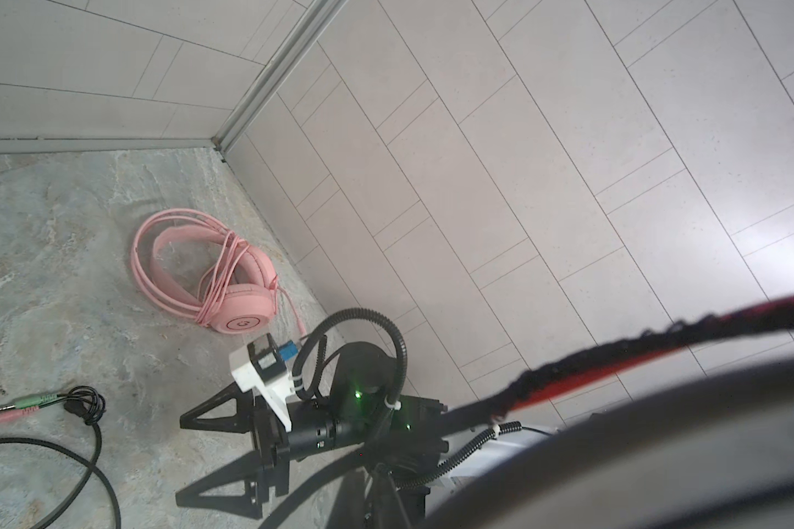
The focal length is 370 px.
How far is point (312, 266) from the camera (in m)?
0.901
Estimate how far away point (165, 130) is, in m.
0.731
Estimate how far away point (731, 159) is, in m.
0.560
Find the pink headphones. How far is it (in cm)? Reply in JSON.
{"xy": [220, 281], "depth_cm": 56.6}
